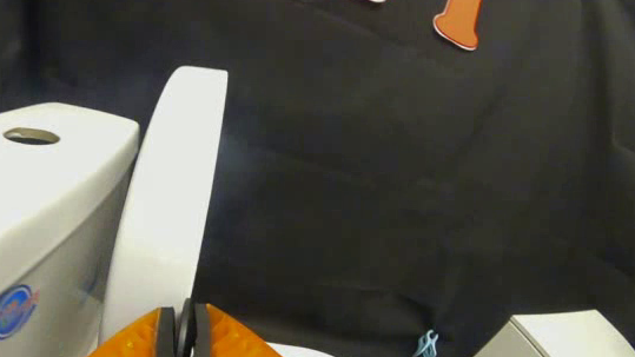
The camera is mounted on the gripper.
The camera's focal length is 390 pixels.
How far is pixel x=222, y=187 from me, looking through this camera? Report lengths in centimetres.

103.1 cm

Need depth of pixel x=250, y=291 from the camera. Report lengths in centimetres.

119.0 cm

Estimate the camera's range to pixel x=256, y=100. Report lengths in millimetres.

966 mm

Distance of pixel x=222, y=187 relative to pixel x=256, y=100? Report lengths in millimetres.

288 mm

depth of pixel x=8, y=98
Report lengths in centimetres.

77.9 cm

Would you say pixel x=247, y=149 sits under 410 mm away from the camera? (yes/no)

no

